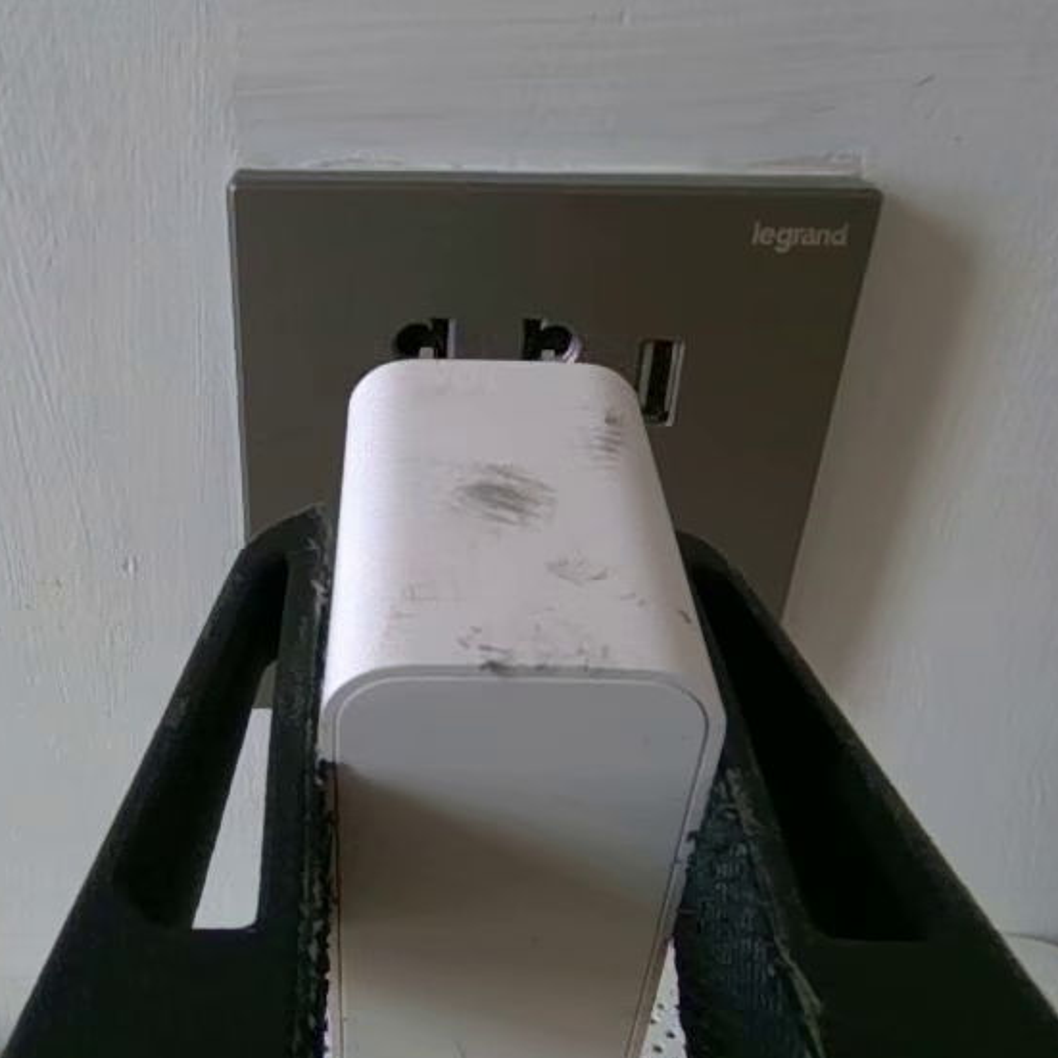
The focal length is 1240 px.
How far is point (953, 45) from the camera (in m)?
0.15
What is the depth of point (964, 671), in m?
0.21
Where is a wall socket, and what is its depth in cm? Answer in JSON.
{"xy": [757, 384], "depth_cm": 17.5}
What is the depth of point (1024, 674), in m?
0.21
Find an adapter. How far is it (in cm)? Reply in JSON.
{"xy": [513, 711], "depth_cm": 9.0}
